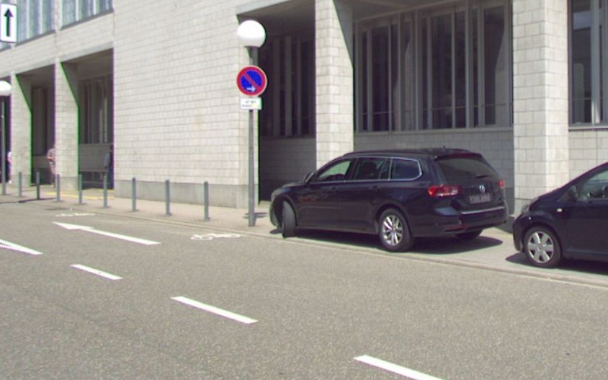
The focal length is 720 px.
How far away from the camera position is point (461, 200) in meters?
10.0

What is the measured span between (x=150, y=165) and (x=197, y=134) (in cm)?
296

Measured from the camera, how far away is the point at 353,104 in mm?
15667

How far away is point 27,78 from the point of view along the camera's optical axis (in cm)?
3273

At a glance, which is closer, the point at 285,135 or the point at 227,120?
the point at 227,120

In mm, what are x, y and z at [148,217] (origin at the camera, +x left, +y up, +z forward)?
(3696, -612, 18341)

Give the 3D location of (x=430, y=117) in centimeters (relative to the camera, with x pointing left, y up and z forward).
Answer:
(-306, 170, 1712)

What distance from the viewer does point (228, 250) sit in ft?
38.8

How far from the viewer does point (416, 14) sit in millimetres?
16764

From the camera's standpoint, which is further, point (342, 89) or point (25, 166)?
point (25, 166)

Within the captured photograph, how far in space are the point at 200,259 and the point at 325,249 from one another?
2.04 meters

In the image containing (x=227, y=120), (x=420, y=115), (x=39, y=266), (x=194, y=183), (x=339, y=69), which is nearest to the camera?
(x=39, y=266)

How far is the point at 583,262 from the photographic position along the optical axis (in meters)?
9.04

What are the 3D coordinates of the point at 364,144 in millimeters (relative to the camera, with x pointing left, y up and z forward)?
(-1586, 1140, 18433)

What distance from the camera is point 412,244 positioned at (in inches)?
408

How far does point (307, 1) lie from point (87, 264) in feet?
26.9

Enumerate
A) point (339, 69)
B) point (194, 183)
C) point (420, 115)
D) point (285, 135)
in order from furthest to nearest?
point (285, 135) → point (194, 183) → point (420, 115) → point (339, 69)

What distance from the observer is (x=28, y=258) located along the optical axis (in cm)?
1113

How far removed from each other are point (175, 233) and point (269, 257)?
13.6 ft

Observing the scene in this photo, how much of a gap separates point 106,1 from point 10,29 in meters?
5.24

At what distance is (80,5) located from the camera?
27014mm

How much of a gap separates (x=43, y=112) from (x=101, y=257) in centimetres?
3015
